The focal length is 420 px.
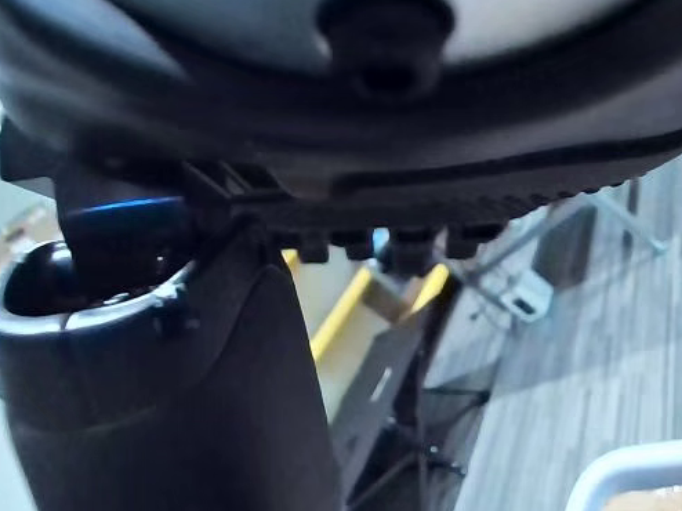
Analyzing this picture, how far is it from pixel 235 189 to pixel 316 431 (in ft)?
0.150

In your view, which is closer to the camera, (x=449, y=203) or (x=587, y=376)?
(x=449, y=203)

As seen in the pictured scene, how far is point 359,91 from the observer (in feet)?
0.172

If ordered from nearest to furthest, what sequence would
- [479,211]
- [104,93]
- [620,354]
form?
[104,93] → [479,211] → [620,354]

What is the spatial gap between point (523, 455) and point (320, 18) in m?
1.308

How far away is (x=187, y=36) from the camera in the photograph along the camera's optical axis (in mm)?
49

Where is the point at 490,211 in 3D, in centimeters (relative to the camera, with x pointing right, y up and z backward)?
(2.6, 0.7, -7.4)

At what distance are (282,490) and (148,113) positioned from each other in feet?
0.194

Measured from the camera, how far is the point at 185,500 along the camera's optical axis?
0.188ft

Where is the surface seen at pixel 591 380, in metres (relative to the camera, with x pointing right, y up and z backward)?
(0.669, -0.334, -1.090)

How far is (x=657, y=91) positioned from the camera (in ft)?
0.175

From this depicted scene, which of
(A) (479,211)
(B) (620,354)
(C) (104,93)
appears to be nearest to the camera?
(C) (104,93)

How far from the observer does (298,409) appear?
0.233 feet

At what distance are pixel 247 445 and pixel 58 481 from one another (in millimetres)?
26

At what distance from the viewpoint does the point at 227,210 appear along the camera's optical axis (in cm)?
6.6

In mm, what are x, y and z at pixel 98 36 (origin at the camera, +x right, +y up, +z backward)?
(-26, 24, -47)

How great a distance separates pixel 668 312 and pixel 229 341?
1.298 metres

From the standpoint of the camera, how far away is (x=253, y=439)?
6.1cm

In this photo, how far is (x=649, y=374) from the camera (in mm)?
980

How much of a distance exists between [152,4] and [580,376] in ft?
4.350

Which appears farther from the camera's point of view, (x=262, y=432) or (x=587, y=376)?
(x=587, y=376)

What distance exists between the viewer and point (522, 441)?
114.4 centimetres
